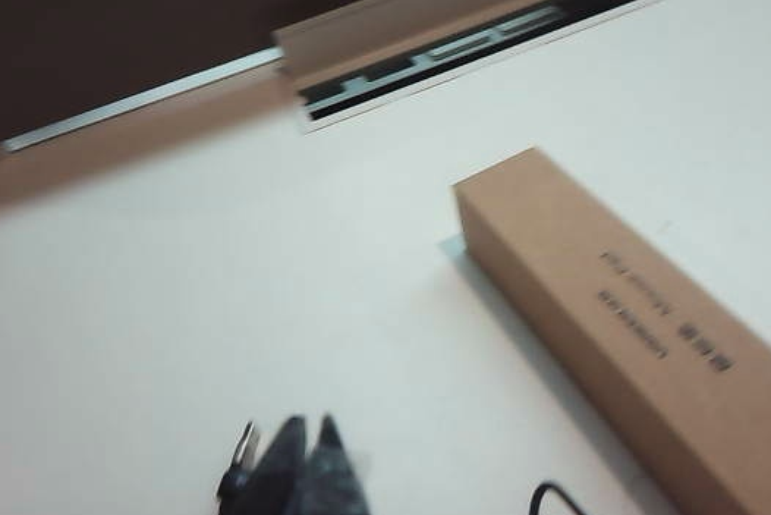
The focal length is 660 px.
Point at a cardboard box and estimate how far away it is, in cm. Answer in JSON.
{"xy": [720, 418], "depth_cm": 28.5}
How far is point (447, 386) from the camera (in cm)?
39.5
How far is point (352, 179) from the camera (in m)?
0.56
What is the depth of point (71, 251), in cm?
56.3
